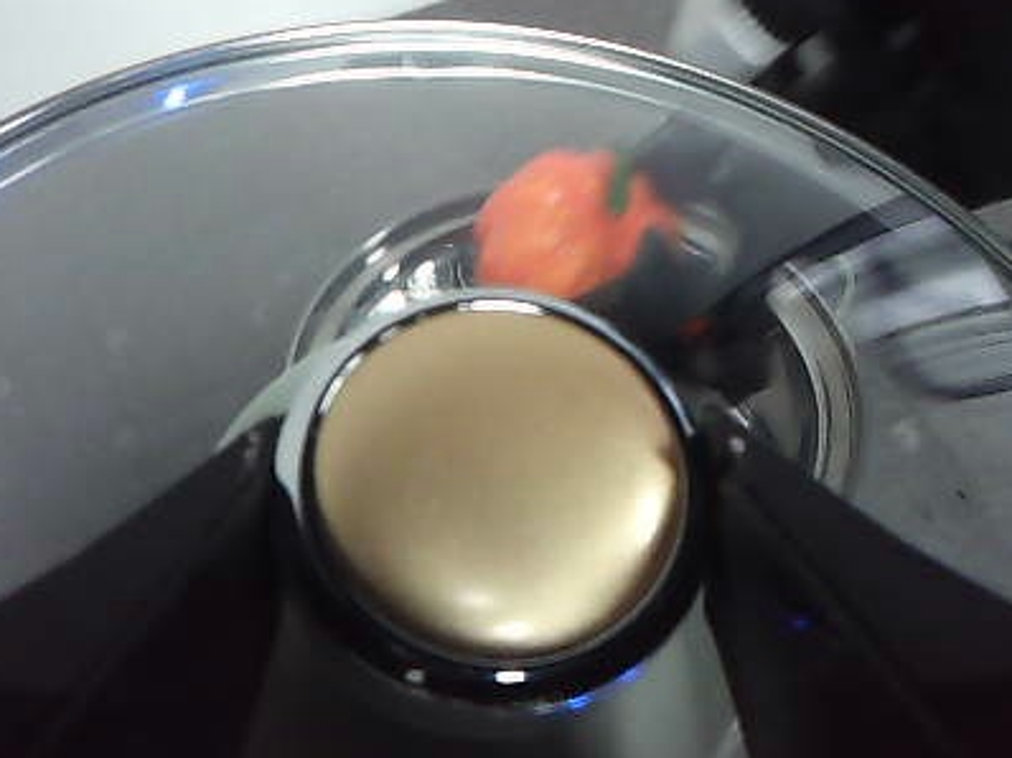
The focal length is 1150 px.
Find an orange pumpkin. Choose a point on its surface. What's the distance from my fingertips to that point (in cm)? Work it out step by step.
Where the fingertips would meet: at (490, 448), depth ~ 13.3 cm
Orange pumpkin: at (560, 232), depth ~ 21.6 cm
Ahead = object depth - fingertip depth = 21.6 - 13.3 = 8.3 cm
Right of the fingertips ~ 1.3 cm
Down from the fingertips ~ -2.4 cm
Total distance = sqrt(ahead**2 + right**2 + down**2) = sqrt(8.3**2 + 1.3**2 + (-2.4)**2) = 8.7 cm
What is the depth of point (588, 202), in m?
0.217
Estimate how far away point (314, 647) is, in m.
0.113
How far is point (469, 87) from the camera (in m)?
0.210
